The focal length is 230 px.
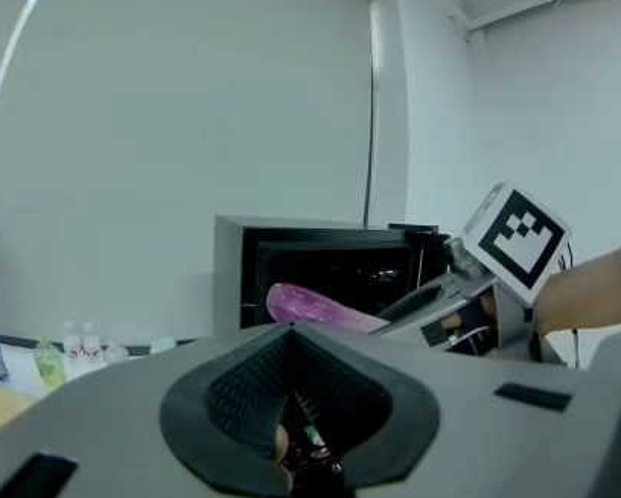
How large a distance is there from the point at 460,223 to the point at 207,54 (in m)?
1.633

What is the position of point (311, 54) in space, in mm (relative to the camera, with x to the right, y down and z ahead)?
(25, -928, 868)

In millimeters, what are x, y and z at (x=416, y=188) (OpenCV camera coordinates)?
(522, -284, 1058)

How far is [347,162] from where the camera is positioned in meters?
1.096

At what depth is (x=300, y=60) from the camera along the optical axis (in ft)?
2.788

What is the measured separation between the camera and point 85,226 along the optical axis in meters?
0.579

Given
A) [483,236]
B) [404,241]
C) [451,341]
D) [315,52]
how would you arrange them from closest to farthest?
[483,236] → [451,341] → [404,241] → [315,52]

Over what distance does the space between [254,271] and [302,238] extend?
0.083 metres

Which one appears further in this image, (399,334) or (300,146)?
(300,146)

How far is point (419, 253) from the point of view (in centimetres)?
46.6

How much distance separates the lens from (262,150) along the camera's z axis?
0.859 metres

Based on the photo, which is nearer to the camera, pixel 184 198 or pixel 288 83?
pixel 184 198

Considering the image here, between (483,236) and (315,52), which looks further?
(315,52)

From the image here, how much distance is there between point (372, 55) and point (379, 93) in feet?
0.883

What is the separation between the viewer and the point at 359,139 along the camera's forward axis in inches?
43.73

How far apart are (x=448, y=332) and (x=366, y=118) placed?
1.226 m

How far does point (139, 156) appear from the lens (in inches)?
24.68

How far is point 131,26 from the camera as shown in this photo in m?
0.461

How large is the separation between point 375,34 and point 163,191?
1473 mm

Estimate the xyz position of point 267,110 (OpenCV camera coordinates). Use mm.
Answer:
(-173, -572, 830)

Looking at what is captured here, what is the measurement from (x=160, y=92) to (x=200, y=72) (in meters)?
0.175

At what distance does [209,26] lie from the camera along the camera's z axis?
612mm

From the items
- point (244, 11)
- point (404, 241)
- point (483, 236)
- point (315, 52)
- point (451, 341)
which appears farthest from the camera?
point (315, 52)
